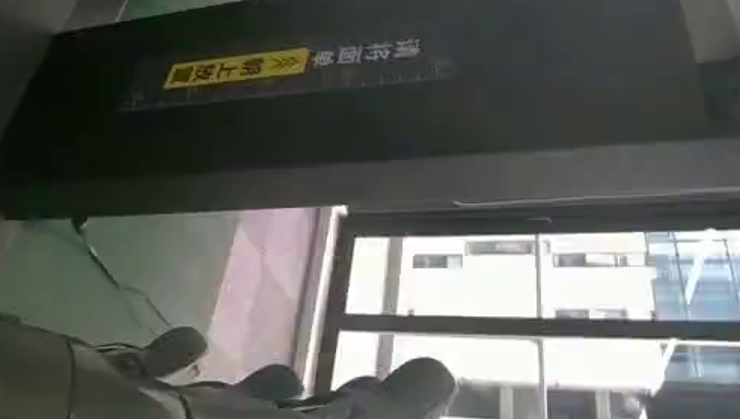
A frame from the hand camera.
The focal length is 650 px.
**Question:** Estimate how far from the lens the spot at pixel (376, 154) is. Measure in centimeters.
**Answer:** 32.2

**Question:** Estimate how far from the lens the spot at pixel (573, 29) is. Measure in centimeters.
**Answer:** 33.8

**Question:** Estimate how far from the lens the spot at pixel (272, 159) is. Measure in centimeters.
**Answer:** 33.7

**Question:** Estimate how far from the lens the spot at pixel (624, 42) is. Measure in centimeters.
**Answer:** 32.6

**Question:** Estimate how far from the lens the spot at pixel (443, 56) is. Measure in centimeters.
**Answer:** 34.7

